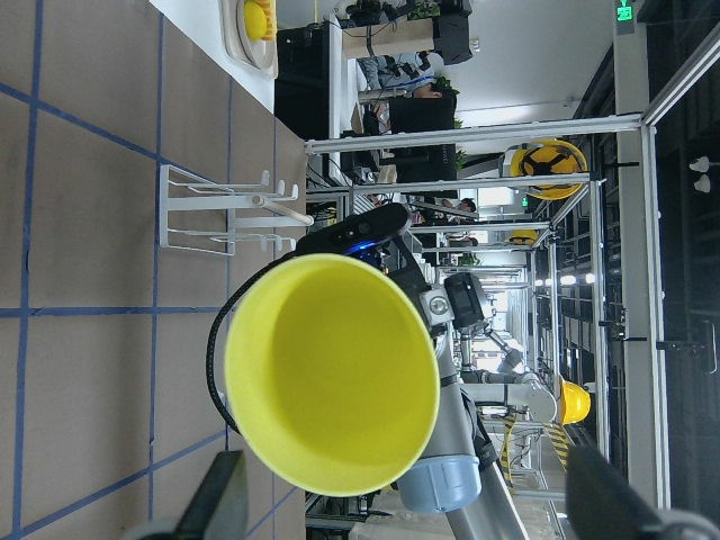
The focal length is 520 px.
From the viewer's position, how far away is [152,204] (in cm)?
80.1

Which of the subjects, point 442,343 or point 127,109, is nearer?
point 442,343

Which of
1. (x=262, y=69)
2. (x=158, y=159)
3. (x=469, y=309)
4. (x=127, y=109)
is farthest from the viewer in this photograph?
(x=262, y=69)

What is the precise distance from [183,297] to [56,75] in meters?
0.389

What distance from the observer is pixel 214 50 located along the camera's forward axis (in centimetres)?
113.0

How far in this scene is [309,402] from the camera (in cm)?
23.6

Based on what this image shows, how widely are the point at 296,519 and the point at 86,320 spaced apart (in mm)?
952

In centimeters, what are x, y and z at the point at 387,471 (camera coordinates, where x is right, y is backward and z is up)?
(0.9, -19.0, -7.3)

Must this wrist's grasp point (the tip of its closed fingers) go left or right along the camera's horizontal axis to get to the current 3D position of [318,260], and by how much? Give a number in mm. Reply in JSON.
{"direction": "left", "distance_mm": 27}

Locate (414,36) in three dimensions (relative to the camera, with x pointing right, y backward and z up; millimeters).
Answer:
(220, -2237, 1011)

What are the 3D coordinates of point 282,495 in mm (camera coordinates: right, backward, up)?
(-200, -1301, -557)

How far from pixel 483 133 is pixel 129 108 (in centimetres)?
98.0

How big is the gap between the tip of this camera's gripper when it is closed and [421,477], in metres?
0.302

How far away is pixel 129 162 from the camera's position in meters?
0.752

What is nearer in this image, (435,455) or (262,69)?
(435,455)

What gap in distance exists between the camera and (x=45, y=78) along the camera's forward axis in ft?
1.985

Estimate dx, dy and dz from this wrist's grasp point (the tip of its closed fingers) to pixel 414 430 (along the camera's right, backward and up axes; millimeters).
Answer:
(7, -37, -2)

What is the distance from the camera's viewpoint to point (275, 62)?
1.439 m

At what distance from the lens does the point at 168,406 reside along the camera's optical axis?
2.736ft

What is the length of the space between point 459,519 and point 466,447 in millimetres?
147

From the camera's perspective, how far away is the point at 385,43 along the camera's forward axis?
227.4 cm

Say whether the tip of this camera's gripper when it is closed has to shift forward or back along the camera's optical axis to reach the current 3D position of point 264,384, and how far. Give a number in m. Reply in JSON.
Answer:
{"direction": "forward", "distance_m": 0.059}

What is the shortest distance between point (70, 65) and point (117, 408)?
45.1cm

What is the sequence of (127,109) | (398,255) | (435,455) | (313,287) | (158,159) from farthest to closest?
(158,159) → (127,109) → (435,455) → (398,255) → (313,287)

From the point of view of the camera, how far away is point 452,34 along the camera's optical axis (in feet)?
7.211

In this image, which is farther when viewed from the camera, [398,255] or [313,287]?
[398,255]

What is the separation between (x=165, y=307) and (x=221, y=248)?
209mm
